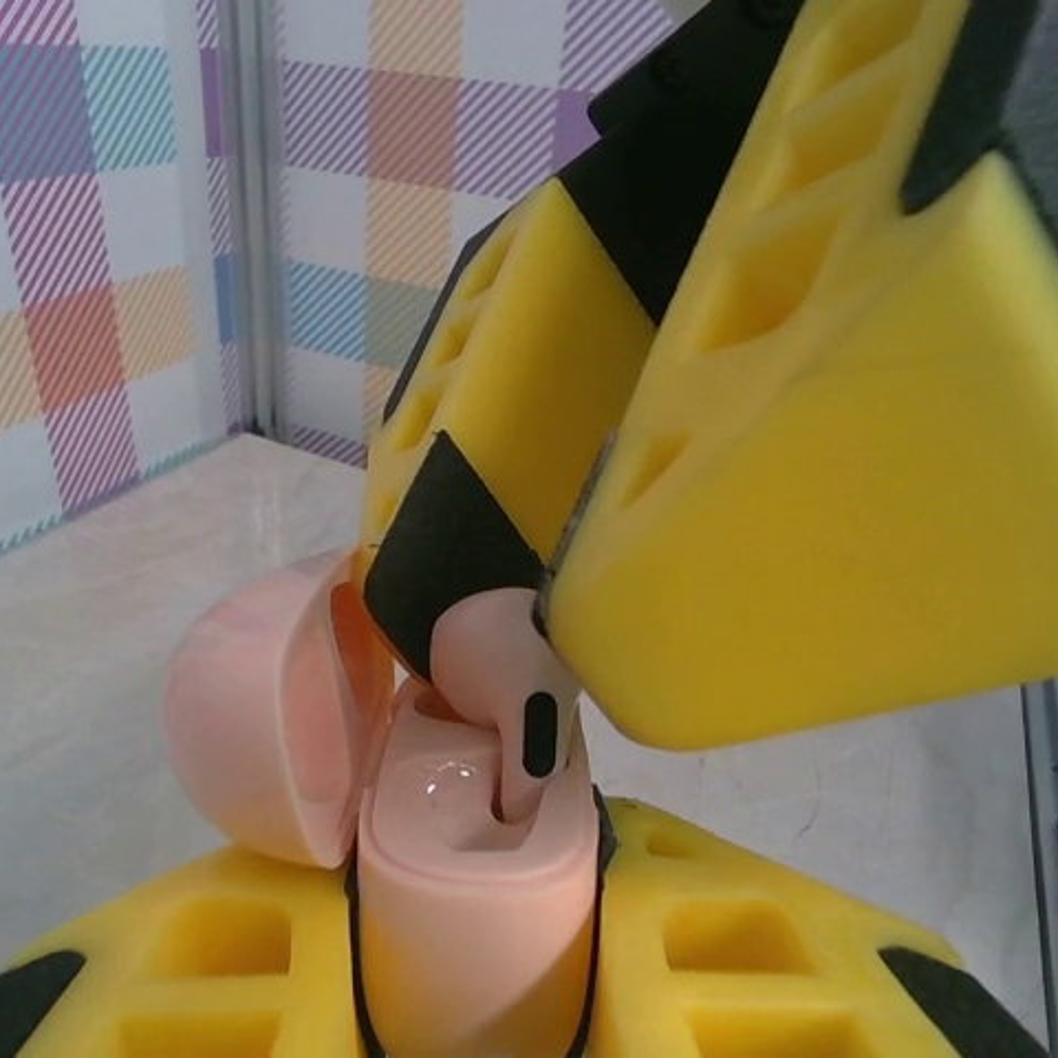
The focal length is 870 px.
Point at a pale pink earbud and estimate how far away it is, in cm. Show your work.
Pixel: (508, 695)
Endpoints: (467, 600), (548, 778)
Size in pixels = sqrt((548 - 467)^2 + (778 - 600)^2) = 196 px
Actual size: about 1.9 cm
Distance from the camera = focal length * actual size / size in pixels = 870 * 1.9 / 196 = 8.4 cm
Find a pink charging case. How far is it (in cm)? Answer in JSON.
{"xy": [474, 893], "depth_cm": 6.2}
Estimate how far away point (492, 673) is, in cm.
8.4
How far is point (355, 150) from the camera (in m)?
0.779
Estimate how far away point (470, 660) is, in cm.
8.5
